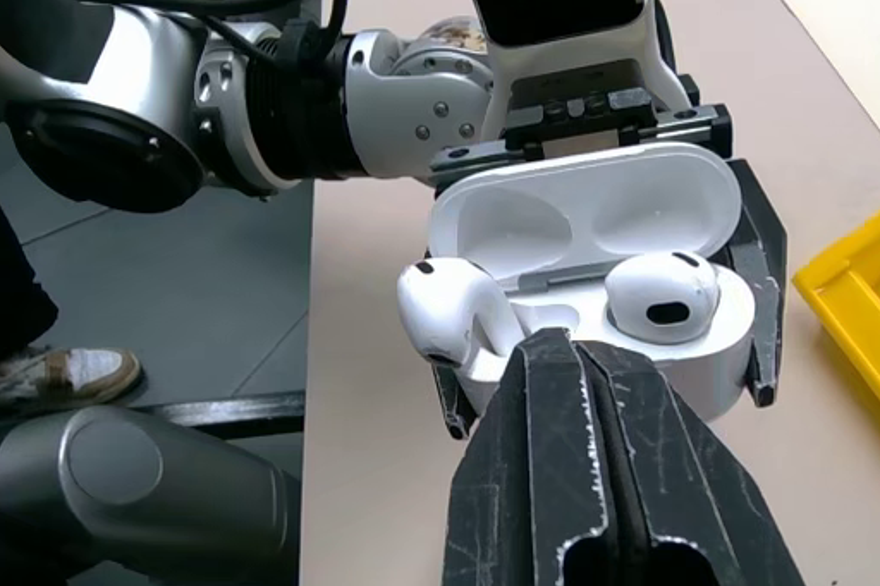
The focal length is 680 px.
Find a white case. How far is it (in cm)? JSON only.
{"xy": [547, 225], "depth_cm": 13.3}
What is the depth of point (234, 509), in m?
0.428
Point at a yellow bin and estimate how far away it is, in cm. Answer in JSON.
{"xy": [875, 268], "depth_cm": 33.3}
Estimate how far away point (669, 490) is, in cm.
6.4
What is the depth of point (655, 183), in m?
0.127
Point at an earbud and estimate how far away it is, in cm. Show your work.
Position in the image: (662, 294)
Edge pixels: (609, 304), (718, 292)
Apparent size = sqrt((718 - 609)**2 + (304 - 292)**2) = 110 px
Actual size ~ 1.9 cm
Distance from the camera = focal length * actual size / apparent size = 680 * 1.9 / 110 = 11.7 cm
